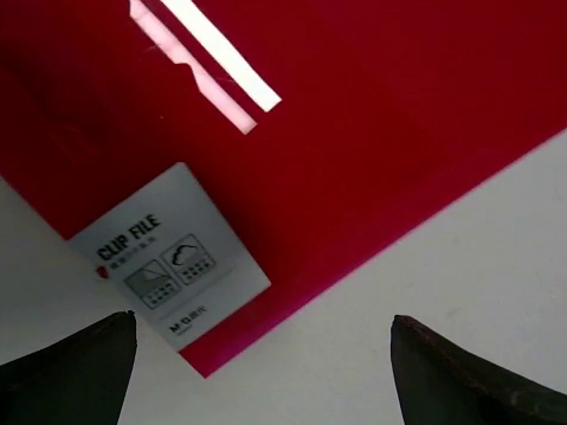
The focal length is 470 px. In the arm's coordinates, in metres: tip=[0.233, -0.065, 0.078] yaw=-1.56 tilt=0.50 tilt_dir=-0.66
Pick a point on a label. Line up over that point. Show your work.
Label: pixel (166, 246)
Going straight down, the gripper lands at: (223, 251)
Offset right in the picture: about -0.023 m
Offset up in the picture: about 0.006 m
Picture right, in the arm's axes = (cos(yaw), sin(yaw)) = (cos(-1.56), sin(-1.56)) = (0.011, -1.000)
Picture up, in the arm's axes = (-sin(yaw), cos(yaw)) = (1.000, 0.011)
Move = offset right * picture right + offset up * picture up = -0.023 * (0.011, -1.000) + 0.006 * (1.000, 0.011) = (0.006, 0.023) m
Goal = tip + move = (0.233, -0.065) + (0.006, 0.023) = (0.239, -0.042) m
Distance to move = sqrt(0.006^2 + 0.023^2) = 0.024 m
Lined up before the move (within 0.02 m)? 0.024 >= 0.02, so no
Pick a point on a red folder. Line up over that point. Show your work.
Red folder: pixel (413, 89)
Going straight down, the gripper lands at: (223, 251)
Offset right in the picture: about 0.085 m
Offset up in the picture: about 0.061 m
Picture right, in the arm's axes = (cos(yaw), sin(yaw)) = (cos(-1.56), sin(-1.56)) = (0.011, -1.000)
Picture up, in the arm's axes = (-sin(yaw), cos(yaw)) = (1.000, 0.011)
Move = offset right * picture right + offset up * picture up = 0.085 * (0.011, -1.000) + 0.061 * (1.000, 0.011) = (0.062, -0.084) m
Goal = tip + move = (0.233, -0.065) + (0.062, -0.084) = (0.295, -0.149) m
Distance to move = sqrt(0.062^2 + (-0.084)^2) = 0.104 m
Lined up before the move (within 0.02 m)? 0.104 >= 0.02, so no
